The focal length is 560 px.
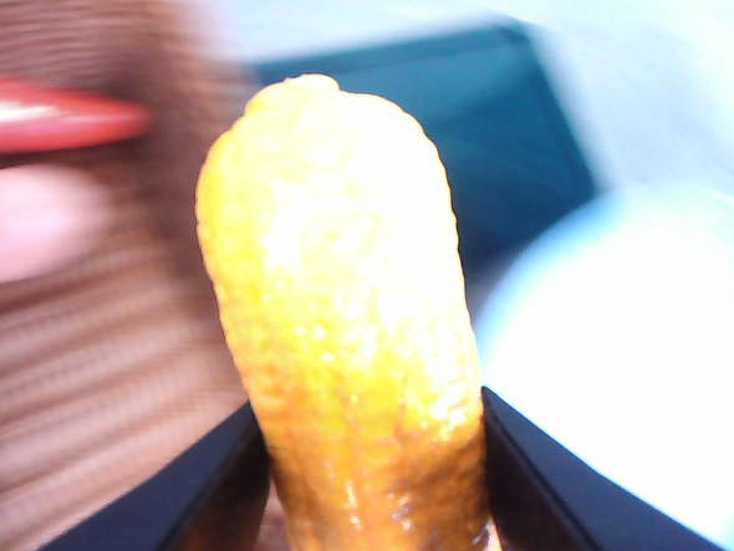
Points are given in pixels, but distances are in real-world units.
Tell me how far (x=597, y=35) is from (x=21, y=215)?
428 millimetres

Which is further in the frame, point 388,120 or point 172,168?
point 172,168

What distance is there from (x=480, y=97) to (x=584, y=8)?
0.492 ft

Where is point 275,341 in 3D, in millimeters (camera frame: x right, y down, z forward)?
(-14, 10, 86)

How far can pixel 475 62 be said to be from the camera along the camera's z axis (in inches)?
15.30

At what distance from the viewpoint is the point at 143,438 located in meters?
0.254

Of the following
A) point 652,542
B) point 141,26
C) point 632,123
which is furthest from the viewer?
point 632,123

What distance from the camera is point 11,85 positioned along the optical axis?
235mm

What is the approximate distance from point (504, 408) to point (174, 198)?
0.723ft

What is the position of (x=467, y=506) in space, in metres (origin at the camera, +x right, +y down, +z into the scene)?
(0.017, 0.038, 0.094)

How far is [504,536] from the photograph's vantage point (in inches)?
4.02

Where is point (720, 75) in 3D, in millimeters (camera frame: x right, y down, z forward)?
(321, -182, 505)

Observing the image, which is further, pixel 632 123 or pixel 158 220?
pixel 632 123

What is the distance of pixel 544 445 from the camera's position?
9.3cm

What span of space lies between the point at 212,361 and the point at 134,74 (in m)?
0.142

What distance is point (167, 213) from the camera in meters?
0.280

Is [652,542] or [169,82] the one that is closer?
[652,542]

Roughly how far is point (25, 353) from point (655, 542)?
0.817 feet

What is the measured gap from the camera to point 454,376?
0.091m

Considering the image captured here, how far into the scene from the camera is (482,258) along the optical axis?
0.355 m

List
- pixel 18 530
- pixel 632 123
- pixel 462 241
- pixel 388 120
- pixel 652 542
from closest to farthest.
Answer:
pixel 652 542
pixel 388 120
pixel 18 530
pixel 462 241
pixel 632 123

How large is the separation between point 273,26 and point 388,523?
0.316m

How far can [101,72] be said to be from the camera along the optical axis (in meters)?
0.270
